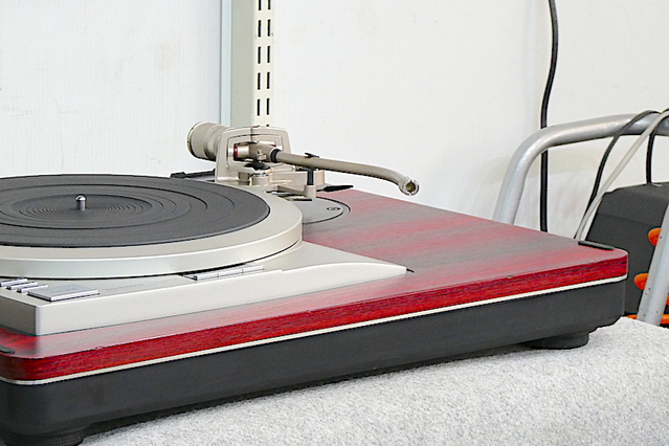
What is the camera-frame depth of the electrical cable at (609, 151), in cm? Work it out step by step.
Edges: (658, 110), (587, 208)
Real span across the view ≈ 11.5 cm
Span in the image = sqrt((658 - 587)^2 + (208 - 110)^2) = 121 px
Focal length ≈ 2850 px
Depth = focal length * real span / span in the image = 2850 * 11.5 / 121 = 270.9 cm
